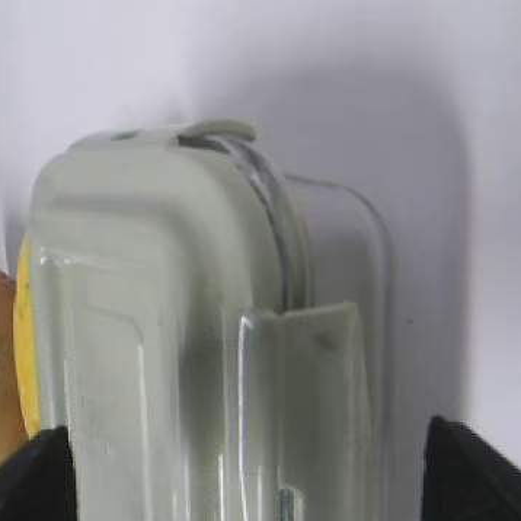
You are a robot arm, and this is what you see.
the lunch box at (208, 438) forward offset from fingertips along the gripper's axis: 2.0 cm
